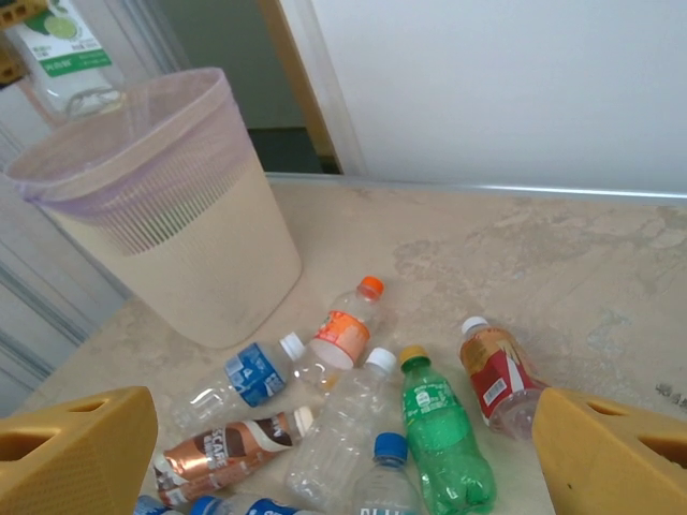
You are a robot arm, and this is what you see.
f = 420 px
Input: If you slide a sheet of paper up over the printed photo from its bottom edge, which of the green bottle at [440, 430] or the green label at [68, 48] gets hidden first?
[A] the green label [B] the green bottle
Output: B
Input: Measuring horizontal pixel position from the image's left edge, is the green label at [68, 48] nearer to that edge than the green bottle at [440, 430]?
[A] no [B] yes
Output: B
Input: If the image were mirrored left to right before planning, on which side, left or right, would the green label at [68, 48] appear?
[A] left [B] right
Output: B
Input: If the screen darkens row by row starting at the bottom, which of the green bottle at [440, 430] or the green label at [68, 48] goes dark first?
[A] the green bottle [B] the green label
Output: A
